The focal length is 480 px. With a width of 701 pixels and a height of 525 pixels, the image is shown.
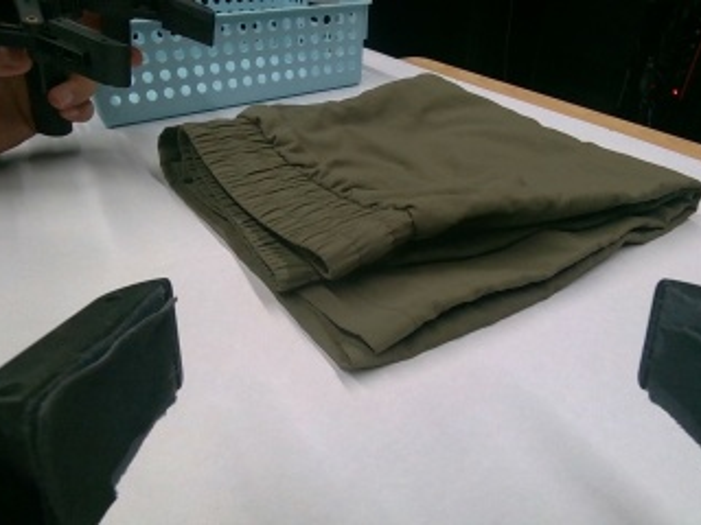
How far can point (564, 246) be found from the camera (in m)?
0.25

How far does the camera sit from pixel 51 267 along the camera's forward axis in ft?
0.85

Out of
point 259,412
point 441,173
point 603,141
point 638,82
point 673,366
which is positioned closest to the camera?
point 673,366

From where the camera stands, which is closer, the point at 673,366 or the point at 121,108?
the point at 673,366

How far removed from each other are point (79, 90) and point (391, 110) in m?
0.23

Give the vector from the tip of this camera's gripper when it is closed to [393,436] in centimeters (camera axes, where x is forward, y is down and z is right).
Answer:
(6.2, 5.7, 0.2)

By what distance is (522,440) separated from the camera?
0.17m

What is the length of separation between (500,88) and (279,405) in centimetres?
50.4

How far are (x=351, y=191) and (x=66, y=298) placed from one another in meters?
0.15

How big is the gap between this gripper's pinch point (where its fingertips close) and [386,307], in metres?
0.10

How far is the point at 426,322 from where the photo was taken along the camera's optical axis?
0.22 m

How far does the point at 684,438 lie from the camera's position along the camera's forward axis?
167mm

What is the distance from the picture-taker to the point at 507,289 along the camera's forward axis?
238mm

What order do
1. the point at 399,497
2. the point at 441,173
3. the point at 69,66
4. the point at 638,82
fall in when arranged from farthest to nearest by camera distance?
the point at 638,82 > the point at 441,173 > the point at 69,66 > the point at 399,497

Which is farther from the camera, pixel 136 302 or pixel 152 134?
pixel 152 134

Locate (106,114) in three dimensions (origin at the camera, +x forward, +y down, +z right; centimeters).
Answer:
(41.4, -12.7, -20.9)

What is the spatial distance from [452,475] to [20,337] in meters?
0.19

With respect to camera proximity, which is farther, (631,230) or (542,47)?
(542,47)

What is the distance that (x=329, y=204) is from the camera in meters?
0.26

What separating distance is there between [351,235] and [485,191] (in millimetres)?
74

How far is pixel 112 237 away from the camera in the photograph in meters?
0.28

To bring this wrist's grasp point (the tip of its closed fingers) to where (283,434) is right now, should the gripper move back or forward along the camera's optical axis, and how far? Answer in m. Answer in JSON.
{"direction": "forward", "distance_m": 0.064}

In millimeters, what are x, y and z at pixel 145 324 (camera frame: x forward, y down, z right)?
(78, 10, -33)

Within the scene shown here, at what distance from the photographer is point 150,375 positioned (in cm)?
7.9

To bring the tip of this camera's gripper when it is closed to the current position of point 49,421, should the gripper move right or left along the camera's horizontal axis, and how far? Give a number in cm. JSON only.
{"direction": "left", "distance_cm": 4.9}

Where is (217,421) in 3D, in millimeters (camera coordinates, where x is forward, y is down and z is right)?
(181, 60, -50)

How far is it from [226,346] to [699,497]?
184mm
